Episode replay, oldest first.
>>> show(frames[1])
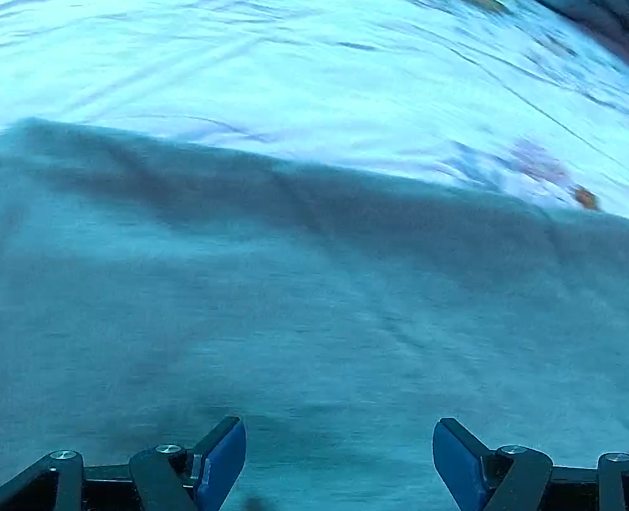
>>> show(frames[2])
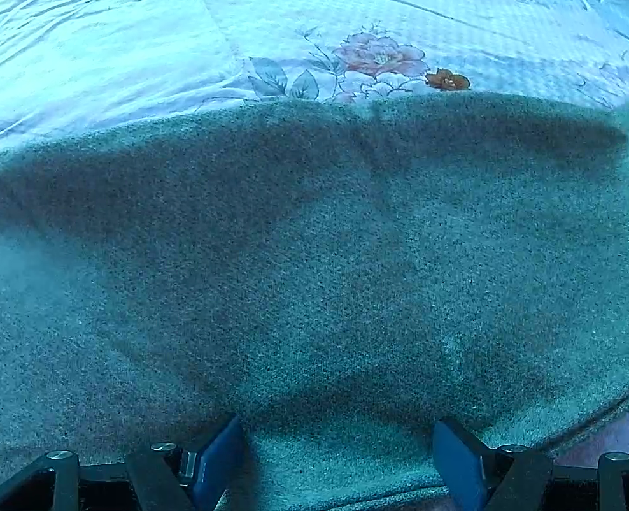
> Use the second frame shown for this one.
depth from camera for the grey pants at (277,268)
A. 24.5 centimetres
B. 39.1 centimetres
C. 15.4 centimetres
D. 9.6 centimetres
C
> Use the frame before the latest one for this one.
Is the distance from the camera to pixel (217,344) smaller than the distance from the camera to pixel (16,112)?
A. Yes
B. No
A
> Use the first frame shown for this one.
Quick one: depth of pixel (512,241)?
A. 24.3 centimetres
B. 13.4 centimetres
A
